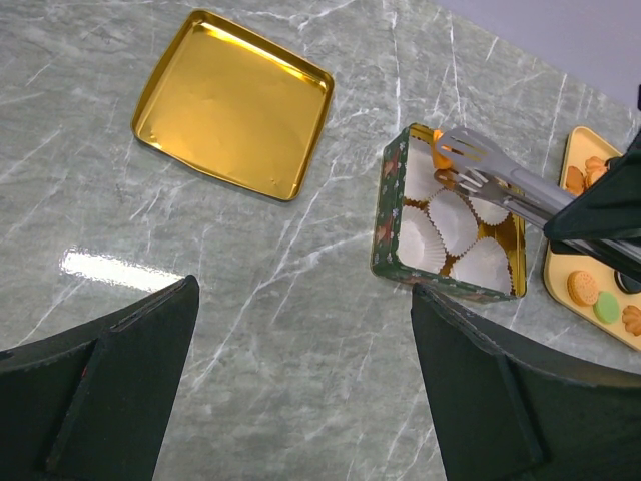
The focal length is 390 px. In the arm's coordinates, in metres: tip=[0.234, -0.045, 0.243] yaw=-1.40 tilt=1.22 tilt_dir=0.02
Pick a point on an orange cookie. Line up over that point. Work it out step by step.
Orange cookie: at (441, 157)
Spot straight below the gripper: (216, 333)
Error right in the image ≈ 0.198 m
Error up in the image ≈ 0.180 m
Image right, in the arm's axes = (cos(yaw), sin(yaw)) = (cos(-1.40), sin(-1.40)) = (0.170, -0.985)
Image up, in the arm's axes = (-sin(yaw), cos(yaw)) = (0.985, 0.170)
Move = error right * image right + error up * image up = 0.198 * (0.170, -0.985) + 0.180 * (0.985, 0.170) = (0.211, -0.164) m
Target = tip + move = (0.234, -0.045) + (0.211, -0.164) = (0.445, -0.209) m
Length of the move = sqrt(0.211^2 + (-0.164)^2) = 0.267 m
Lined up before moving (within 0.02 m)? 0.267 >= 0.02, so no
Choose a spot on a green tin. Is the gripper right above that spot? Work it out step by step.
Green tin: at (386, 215)
Spot straight below the gripper: (216, 333)
Error right in the image ≈ 0.163 m
Error up in the image ≈ 0.129 m
Image right, in the arm's axes = (cos(yaw), sin(yaw)) = (cos(-1.40), sin(-1.40)) = (0.170, -0.985)
Image up, in the arm's axes = (-sin(yaw), cos(yaw)) = (0.985, 0.170)
Move = error right * image right + error up * image up = 0.163 * (0.170, -0.985) + 0.129 * (0.985, 0.170) = (0.155, -0.139) m
Target = tip + move = (0.234, -0.045) + (0.155, -0.139) = (0.389, -0.184) m
Length of the move = sqrt(0.155^2 + (-0.139)^2) = 0.208 m
Lined up (within 0.02 m)? 0.208 >= 0.02, so no
